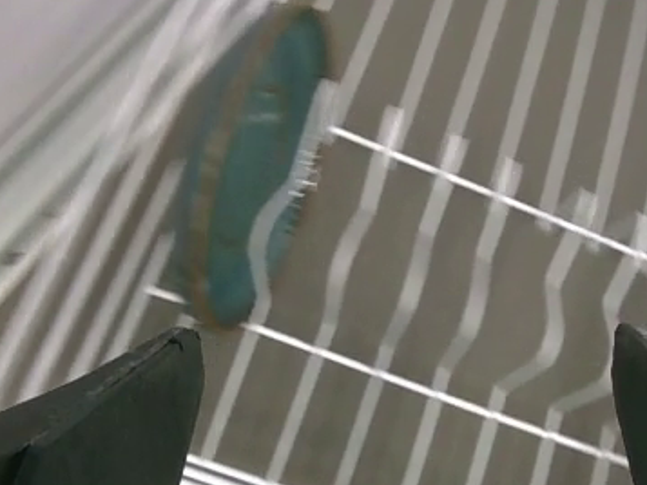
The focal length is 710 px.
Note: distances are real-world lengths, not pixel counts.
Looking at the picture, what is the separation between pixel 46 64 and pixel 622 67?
0.327 meters

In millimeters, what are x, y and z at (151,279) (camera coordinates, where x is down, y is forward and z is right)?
(17, 338, -79)

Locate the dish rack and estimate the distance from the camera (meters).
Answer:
(535, 205), 0.383 meters

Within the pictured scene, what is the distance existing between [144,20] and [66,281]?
15.5 cm

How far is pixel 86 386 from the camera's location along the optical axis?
0.367 feet

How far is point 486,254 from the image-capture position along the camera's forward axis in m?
0.371

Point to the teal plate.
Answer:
[249,171]

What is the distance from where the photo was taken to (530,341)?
361 millimetres

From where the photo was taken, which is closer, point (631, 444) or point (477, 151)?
point (631, 444)

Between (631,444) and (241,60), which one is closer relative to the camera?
(631,444)

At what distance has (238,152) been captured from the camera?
25.9 centimetres

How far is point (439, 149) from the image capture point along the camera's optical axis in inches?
15.11

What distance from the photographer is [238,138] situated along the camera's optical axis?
255 mm

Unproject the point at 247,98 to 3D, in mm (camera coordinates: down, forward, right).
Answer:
(-50, 251, -26)

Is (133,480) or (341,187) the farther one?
(341,187)

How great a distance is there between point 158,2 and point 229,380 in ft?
0.702

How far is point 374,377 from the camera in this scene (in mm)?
342

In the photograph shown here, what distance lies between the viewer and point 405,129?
15.10 inches

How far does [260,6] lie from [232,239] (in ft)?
0.547
